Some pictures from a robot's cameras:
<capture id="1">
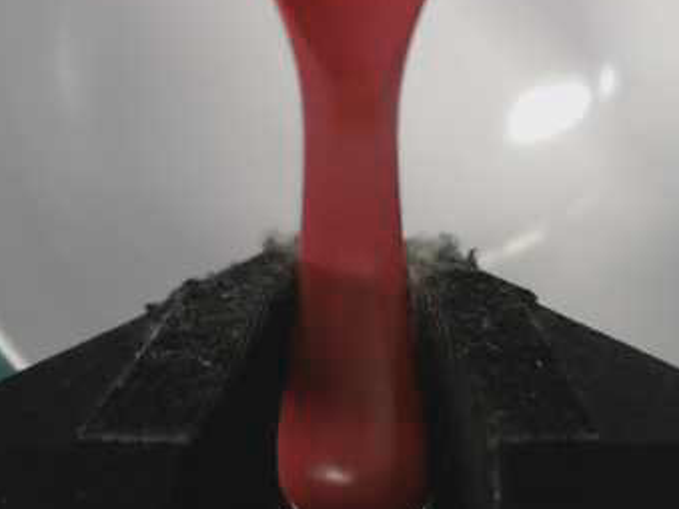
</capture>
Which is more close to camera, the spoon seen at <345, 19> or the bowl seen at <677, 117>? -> Going with the spoon.
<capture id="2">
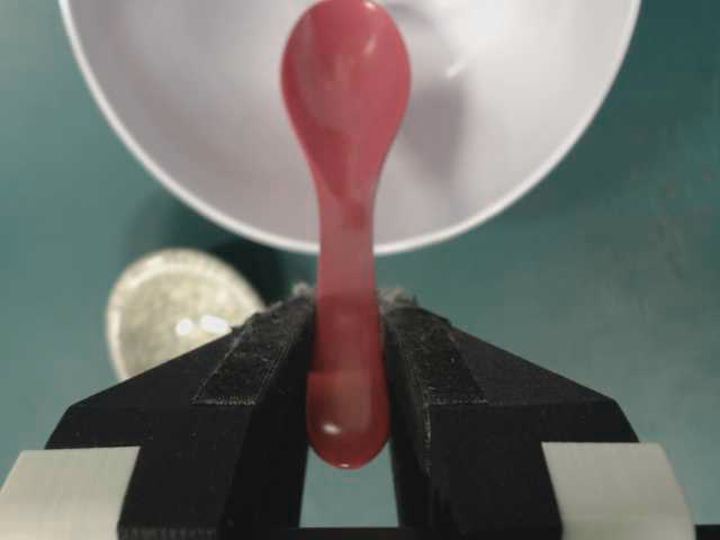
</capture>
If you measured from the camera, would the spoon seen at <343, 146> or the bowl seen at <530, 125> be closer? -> The spoon is in front.
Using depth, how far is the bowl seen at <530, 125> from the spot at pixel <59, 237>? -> About 19.4 cm, straight-line.
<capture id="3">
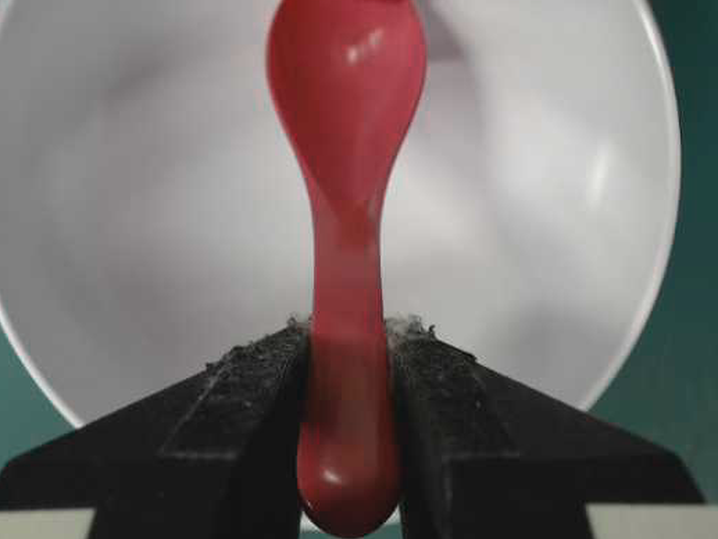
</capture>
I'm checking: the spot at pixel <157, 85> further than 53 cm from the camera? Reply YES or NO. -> NO
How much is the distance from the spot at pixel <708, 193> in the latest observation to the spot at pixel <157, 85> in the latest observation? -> Straight line: 15.7 cm.
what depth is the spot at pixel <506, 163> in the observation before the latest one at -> Roughly 21.0 cm.
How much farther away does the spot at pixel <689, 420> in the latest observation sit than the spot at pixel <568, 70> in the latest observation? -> My estimate is 4.7 cm.
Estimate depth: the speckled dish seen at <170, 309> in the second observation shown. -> Roughly 28.1 cm from the viewpoint.
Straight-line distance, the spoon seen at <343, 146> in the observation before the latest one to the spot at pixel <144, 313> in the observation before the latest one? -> I get 13.5 cm.
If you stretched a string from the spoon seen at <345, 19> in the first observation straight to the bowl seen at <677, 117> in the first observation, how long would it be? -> About 8.9 cm.
